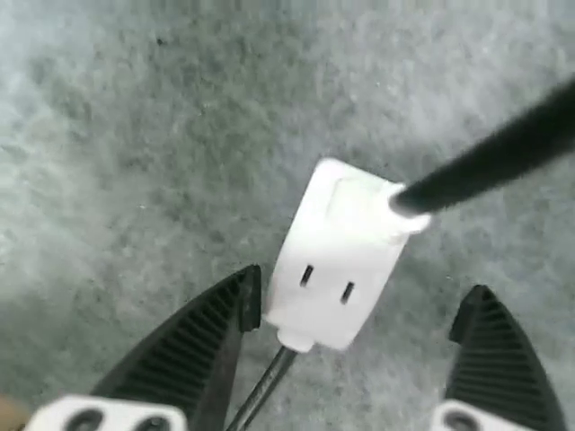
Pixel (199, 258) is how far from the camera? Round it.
Roughly 16 cm from the viewpoint.
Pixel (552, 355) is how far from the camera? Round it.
Roughly 15 cm from the viewpoint.
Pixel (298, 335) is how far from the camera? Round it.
Roughly 14 cm from the viewpoint.
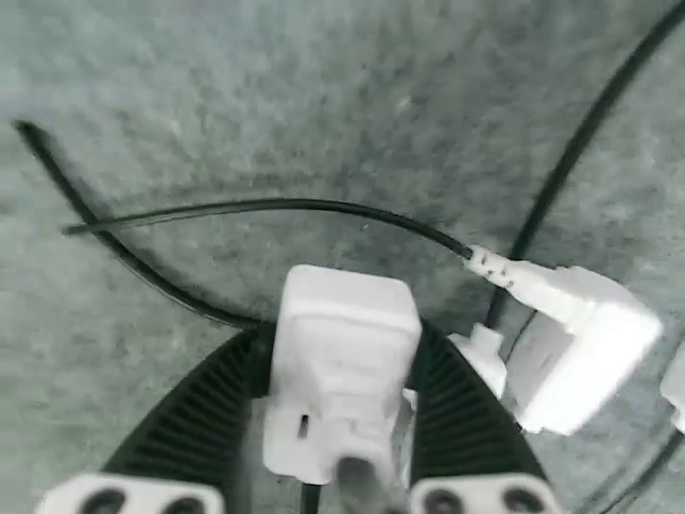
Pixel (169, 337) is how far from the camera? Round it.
Roughly 17 cm from the viewpoint.
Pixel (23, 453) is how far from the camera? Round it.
Roughly 19 cm from the viewpoint.
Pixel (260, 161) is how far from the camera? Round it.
Roughly 15 cm from the viewpoint.
